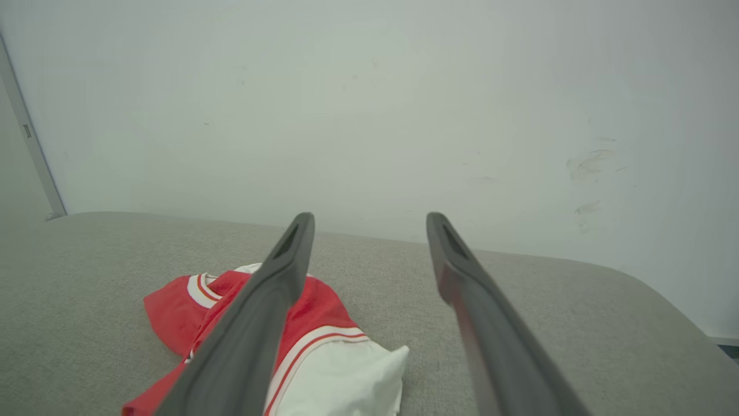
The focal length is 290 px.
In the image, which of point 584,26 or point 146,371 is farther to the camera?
point 584,26

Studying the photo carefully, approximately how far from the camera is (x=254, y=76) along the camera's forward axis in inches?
24.07

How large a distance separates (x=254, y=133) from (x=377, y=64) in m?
0.320

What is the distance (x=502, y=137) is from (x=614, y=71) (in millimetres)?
216

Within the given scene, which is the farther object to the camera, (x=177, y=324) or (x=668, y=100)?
(x=668, y=100)

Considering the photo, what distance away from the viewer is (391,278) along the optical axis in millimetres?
369

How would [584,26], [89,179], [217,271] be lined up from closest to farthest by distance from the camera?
[217,271], [584,26], [89,179]

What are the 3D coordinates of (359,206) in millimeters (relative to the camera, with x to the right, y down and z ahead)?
(-21, 4, 675)

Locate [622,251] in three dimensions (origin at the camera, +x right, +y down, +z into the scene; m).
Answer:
(0.556, 0.103, 0.601)

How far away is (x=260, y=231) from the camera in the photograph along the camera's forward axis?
0.499 meters

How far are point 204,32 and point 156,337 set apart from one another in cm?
62.0

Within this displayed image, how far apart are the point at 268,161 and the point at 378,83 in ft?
1.029

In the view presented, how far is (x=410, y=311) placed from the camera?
0.313 meters

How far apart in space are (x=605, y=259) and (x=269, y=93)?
2.726 feet

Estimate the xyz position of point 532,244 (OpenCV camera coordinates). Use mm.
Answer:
(369, 88, 630)

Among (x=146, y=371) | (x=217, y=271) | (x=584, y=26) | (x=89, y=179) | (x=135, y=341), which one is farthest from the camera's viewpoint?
(x=89, y=179)

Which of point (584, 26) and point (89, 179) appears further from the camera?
point (89, 179)

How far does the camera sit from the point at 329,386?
0.187 meters

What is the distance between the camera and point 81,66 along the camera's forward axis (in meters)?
0.678

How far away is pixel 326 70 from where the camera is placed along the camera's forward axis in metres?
0.580

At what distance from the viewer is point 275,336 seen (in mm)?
73

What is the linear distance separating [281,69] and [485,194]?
1.682 feet

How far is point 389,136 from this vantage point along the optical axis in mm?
604
